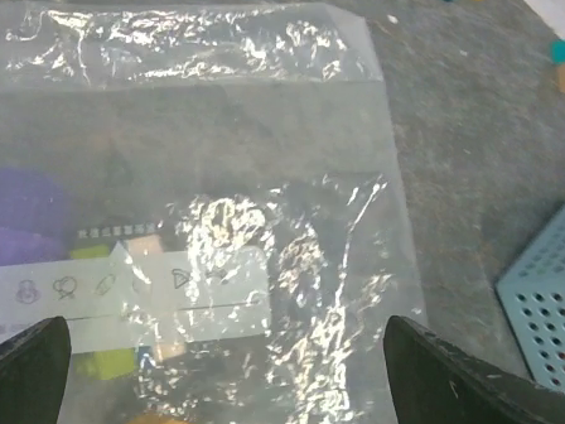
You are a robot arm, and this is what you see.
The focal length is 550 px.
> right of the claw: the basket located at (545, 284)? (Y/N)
Y
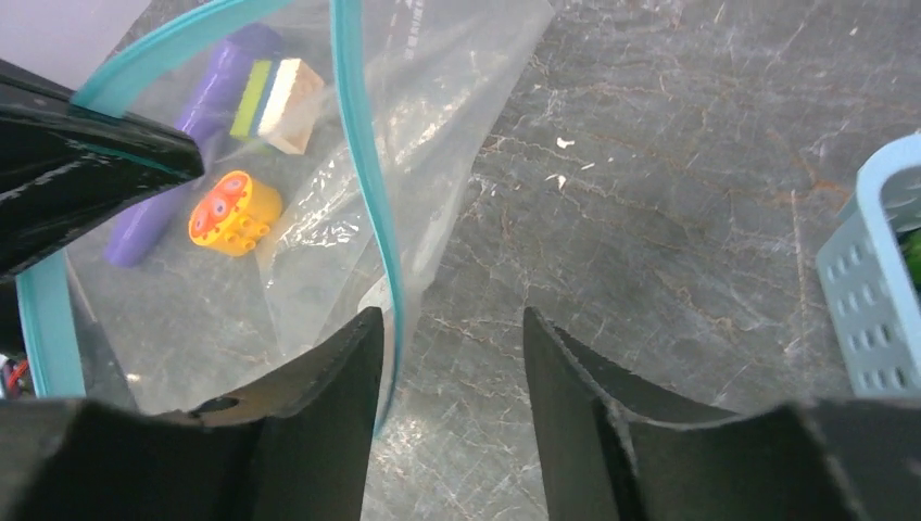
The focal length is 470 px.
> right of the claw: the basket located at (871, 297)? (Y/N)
Y
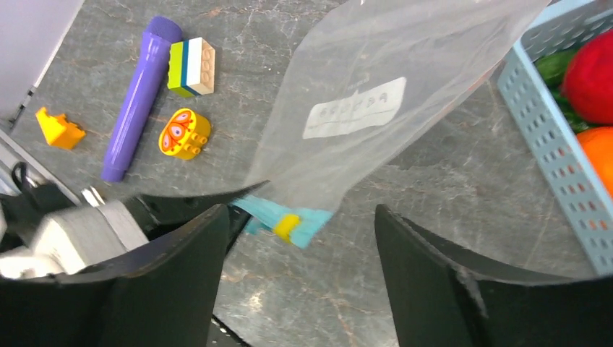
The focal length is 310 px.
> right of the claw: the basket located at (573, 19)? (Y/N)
Y
